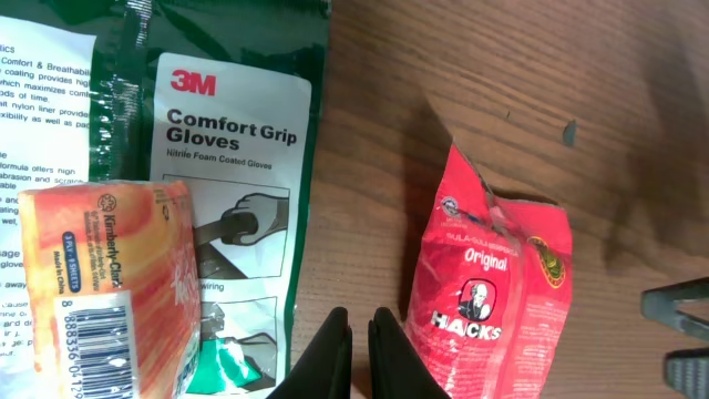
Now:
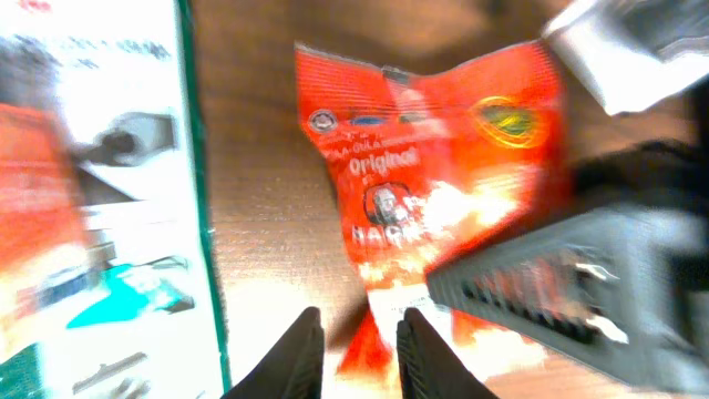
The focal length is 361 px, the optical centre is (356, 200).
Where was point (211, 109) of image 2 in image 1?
[318, 194]
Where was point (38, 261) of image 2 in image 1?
[186, 348]
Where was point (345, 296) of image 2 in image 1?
hidden
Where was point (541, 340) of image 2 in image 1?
out of view
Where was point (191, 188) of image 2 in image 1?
[290, 268]
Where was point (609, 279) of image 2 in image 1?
out of view
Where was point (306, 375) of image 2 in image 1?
on the gripper
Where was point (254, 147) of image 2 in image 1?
[347, 234]
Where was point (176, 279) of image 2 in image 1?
[264, 355]
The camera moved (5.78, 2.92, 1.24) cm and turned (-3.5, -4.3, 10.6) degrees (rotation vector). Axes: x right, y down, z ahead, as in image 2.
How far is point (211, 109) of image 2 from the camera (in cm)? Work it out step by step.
Same point in image 1: (318, 194)
Lens distortion: small
With the camera's turn undone = (318, 194) rotated by (3.5, 4.3, -10.6) degrees = (343, 177)
Parallax in x = 343 − 211 = 132 px
Pixels from centre = 343 − 356 = -13 px
Depth = (focal length × move right − pixels from centre × move ahead) / parallax = (361 × 5.78 − (-13) × 1.24) / 132 = (2086.58 − (-16.12)) / 132 = 2102.7 / 132 = 15.9 cm
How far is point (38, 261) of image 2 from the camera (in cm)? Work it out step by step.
Same point in image 1: (186, 348)
Lens distortion: small
With the camera's turn undone = (186, 348) rotated by (3.5, 4.3, -10.6) degrees = (248, 344)
Parallax in x = 248 − 38 = 210 px
Pixels from centre = 248 − 356 = -108 px
Depth = (focal length × move right − pixels from centre × move ahead) / parallax = (361 × 5.78 − (-108) × 1.24) / 210 = (2086.58 − (-133.92)) / 210 = 2220.5 / 210 = 10.6 cm
